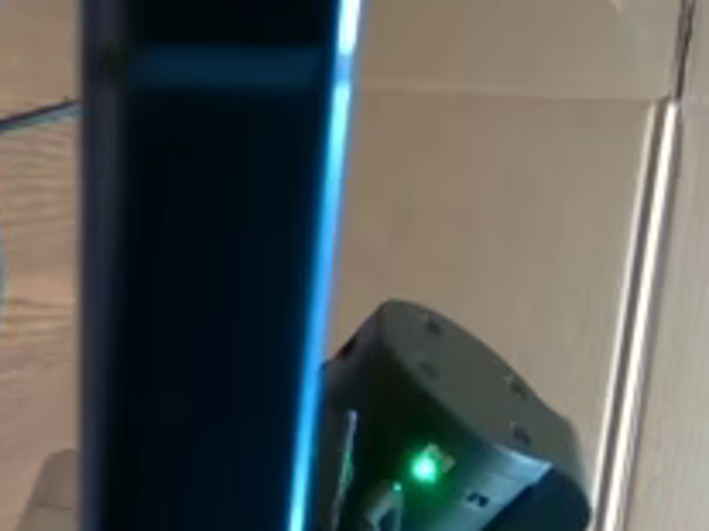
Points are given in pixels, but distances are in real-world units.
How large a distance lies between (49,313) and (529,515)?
0.605 meters

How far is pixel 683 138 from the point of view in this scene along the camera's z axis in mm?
924

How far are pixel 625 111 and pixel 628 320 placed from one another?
0.162 meters

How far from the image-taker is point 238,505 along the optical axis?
0.163ft

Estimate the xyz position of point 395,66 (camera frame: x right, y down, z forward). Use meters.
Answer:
(0.027, -0.156, 0.923)

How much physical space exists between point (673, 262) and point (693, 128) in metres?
0.102

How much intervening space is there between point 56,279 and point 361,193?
0.260 meters

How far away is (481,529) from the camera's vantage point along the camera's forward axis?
0.272m

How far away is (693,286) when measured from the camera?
3.066 feet

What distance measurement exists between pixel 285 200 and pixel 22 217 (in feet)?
2.417

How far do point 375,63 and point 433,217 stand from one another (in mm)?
131

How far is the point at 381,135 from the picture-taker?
3.044ft

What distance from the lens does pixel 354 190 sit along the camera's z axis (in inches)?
36.71

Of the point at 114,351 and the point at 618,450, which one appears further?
the point at 618,450

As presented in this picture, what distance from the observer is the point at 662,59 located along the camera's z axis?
3.018ft

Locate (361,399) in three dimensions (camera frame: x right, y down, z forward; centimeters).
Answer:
(0.1, 3.1, 26.1)

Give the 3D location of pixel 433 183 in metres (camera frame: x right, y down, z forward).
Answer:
(0.058, -0.064, 0.931)

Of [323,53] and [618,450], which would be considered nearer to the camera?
[323,53]

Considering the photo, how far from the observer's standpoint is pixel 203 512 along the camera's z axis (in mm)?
50

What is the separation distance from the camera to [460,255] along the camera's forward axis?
3.071ft
